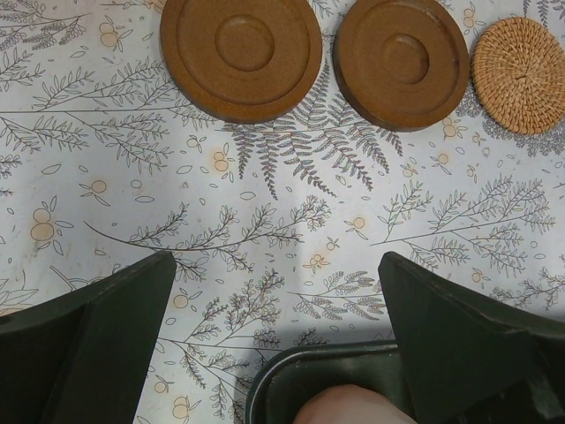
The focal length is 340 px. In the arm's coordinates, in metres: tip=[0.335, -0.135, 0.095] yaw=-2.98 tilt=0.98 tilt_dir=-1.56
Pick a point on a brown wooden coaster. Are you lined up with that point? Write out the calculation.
Brown wooden coaster: pixel (244, 57)
Spot straight below the gripper: (250, 255)
Offset right in the image ≈ -0.008 m
Offset up in the image ≈ 0.134 m
Image right, in the arm's axes = (cos(yaw), sin(yaw)) = (cos(-2.98), sin(-2.98)) = (-0.987, -0.161)
Image up, in the arm's axes = (-sin(yaw), cos(yaw)) = (0.161, -0.987)
Move = offset right × image right + offset up × image up = -0.008 × (-0.987, -0.161) + 0.134 × (0.161, -0.987) = (0.029, -0.131) m
Target = tip + move = (0.335, -0.135) + (0.029, -0.131) = (0.364, -0.266) m
Length of the move = √(0.029² + (-0.131)²) = 0.134 m
Lined up (within 0.02 m)? 0.134 ≥ 0.02, so no
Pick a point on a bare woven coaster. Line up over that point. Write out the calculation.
Bare woven coaster: pixel (518, 59)
Spot straight below the gripper: (250, 255)
Offset right in the image ≈ 0.220 m
Offset up in the image ≈ 0.161 m
Image right, in the arm's axes = (cos(yaw), sin(yaw)) = (cos(-2.98), sin(-2.98)) = (-0.987, -0.161)
Image up, in the arm's axes = (-sin(yaw), cos(yaw)) = (0.161, -0.987)
Move = offset right × image right + offset up × image up = 0.220 × (-0.987, -0.161) + 0.161 × (0.161, -0.987) = (-0.191, -0.194) m
Target = tip + move = (0.335, -0.135) + (-0.191, -0.194) = (0.144, -0.329) m
Length of the move = √((-0.191)² + (-0.194)²) = 0.272 m
Lined up to begin with (within 0.02 m)? 0.272 ≥ 0.02, so no
